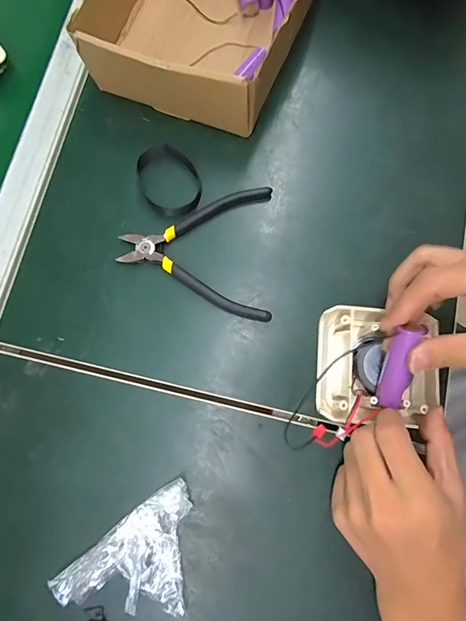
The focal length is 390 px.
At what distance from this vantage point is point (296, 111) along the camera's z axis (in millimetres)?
389

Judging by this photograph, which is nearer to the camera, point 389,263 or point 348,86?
point 389,263

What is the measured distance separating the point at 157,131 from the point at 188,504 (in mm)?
343

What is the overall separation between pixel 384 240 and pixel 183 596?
34.1cm

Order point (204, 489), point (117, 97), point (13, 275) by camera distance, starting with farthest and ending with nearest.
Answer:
point (117, 97)
point (13, 275)
point (204, 489)

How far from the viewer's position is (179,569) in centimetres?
30.2

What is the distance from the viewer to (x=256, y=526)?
313 mm

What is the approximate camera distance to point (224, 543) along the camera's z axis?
1.017ft

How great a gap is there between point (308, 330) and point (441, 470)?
14.3cm

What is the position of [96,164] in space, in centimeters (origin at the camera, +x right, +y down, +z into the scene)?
(-13.3, -14.2, 37.8)

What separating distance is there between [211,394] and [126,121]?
28.5cm

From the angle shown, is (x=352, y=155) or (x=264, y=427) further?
(x=352, y=155)

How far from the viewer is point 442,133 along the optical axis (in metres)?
0.382

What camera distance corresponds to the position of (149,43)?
0.411 m

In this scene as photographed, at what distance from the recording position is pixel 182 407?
0.333 m

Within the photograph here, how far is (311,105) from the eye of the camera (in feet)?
1.279

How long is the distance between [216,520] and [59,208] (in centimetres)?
31.3

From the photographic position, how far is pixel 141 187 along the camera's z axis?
36.9 cm

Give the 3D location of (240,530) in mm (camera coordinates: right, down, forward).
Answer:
(6, 177, 313)

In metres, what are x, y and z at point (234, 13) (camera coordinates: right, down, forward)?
(0.002, -0.313, 0.408)

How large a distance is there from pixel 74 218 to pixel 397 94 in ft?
1.149

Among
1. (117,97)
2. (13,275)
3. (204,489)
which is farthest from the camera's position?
(117,97)

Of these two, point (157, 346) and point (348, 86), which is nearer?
point (157, 346)
